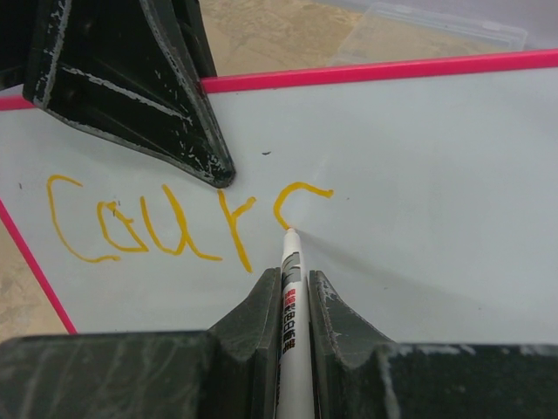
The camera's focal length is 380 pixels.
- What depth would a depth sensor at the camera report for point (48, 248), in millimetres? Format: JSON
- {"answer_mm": 229}
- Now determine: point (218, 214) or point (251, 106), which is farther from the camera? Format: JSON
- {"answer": "point (218, 214)"}
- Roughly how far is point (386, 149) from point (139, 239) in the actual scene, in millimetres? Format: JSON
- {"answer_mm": 139}
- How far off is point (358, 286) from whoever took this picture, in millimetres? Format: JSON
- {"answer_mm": 204}
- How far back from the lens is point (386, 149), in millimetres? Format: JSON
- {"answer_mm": 163}
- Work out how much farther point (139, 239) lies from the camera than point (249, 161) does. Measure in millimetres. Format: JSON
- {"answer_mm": 35}
